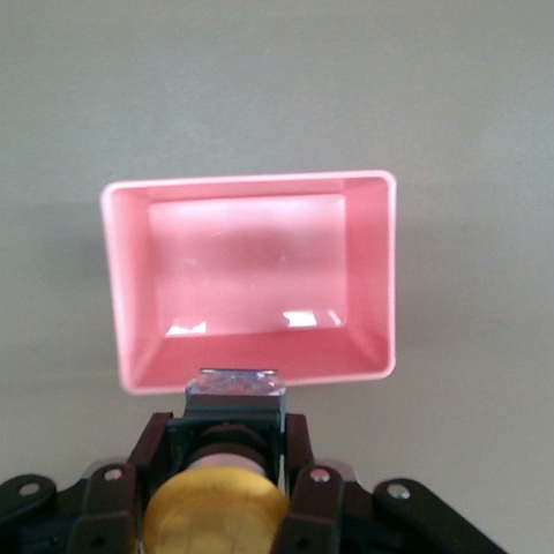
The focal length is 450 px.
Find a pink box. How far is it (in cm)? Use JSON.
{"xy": [255, 271], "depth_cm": 29.5}
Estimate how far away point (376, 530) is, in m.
0.104
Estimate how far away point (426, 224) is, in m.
0.299
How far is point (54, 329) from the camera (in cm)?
29.5
